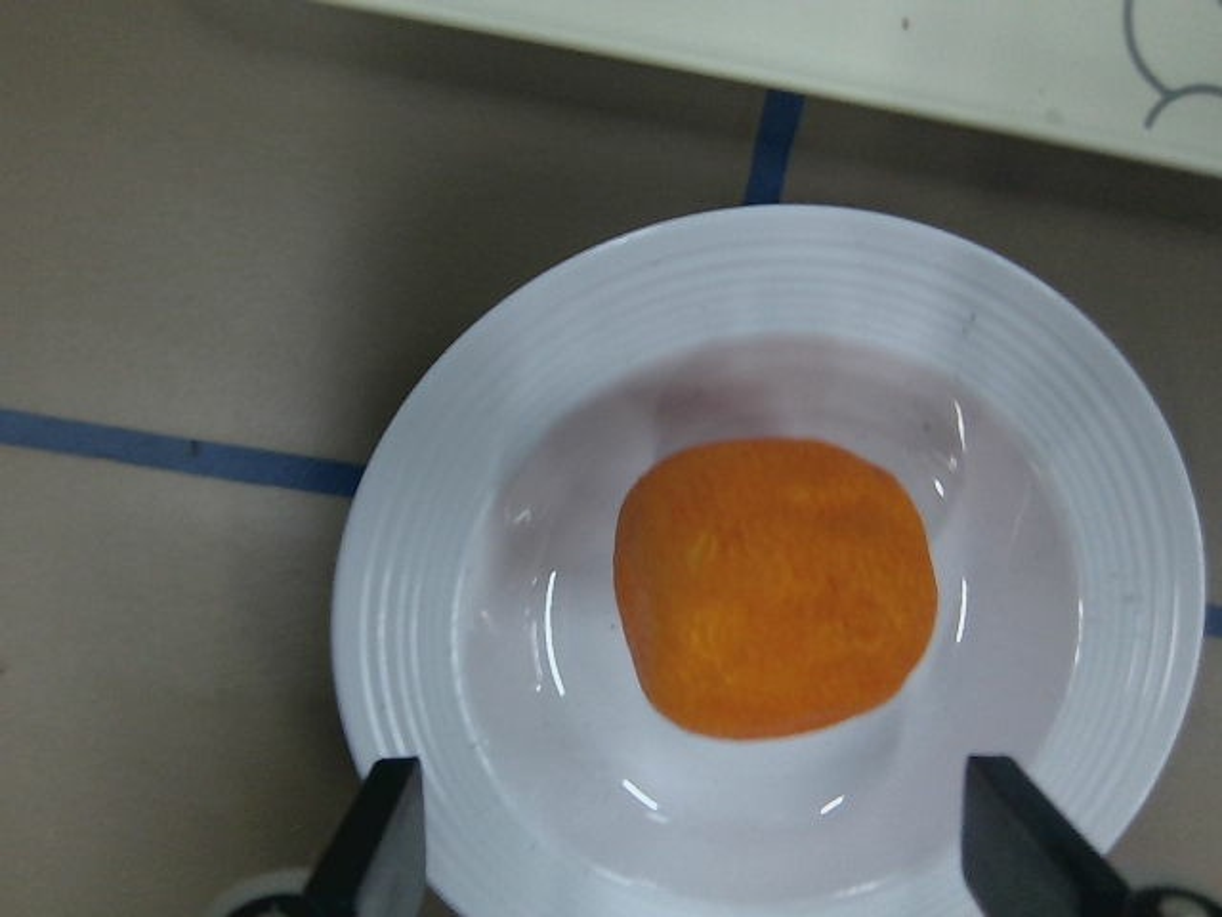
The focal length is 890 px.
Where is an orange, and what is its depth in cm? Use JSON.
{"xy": [778, 587], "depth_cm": 18.0}
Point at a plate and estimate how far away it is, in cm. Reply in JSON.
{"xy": [881, 335], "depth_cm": 21.2}
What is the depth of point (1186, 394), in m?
0.247
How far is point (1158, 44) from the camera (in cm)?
22.5
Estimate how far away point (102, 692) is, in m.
0.253
